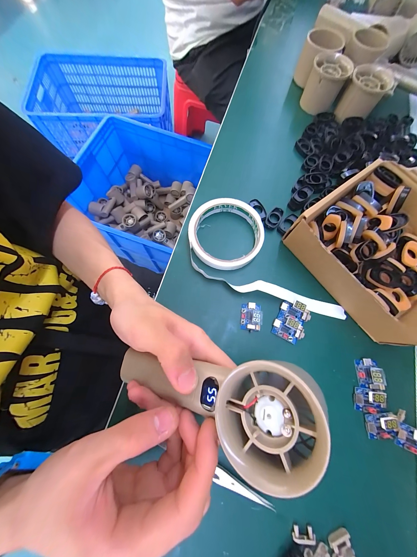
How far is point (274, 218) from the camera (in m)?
0.262
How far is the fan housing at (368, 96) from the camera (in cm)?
30.9
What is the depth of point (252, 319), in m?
0.227
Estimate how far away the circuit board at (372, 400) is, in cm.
20.2
